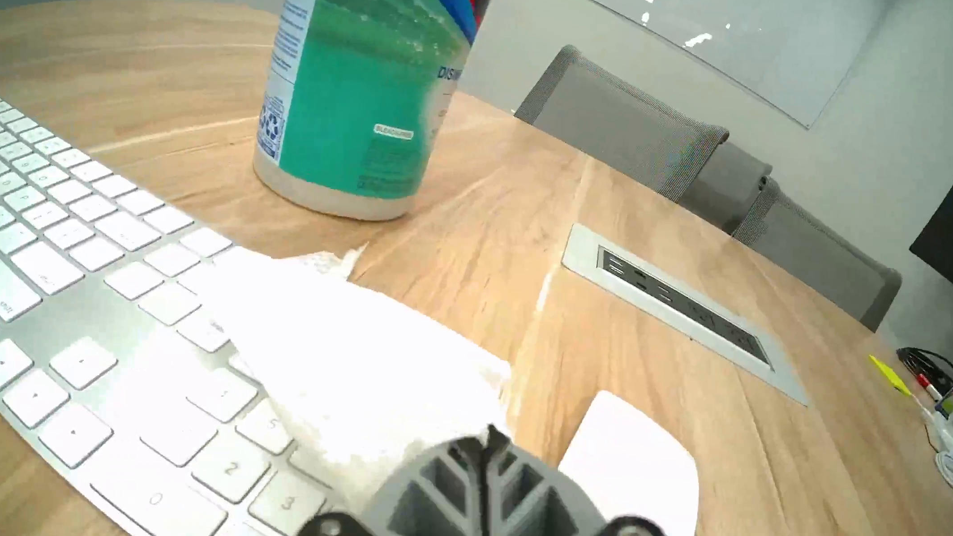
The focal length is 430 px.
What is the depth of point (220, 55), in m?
0.427
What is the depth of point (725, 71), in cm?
204.0
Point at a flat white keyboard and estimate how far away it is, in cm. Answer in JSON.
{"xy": [67, 284], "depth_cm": 13.1}
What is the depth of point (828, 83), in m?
1.889
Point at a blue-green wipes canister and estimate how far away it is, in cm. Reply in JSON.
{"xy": [371, 62], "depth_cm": 20.3}
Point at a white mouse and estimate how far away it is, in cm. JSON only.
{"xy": [632, 465], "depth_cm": 17.2}
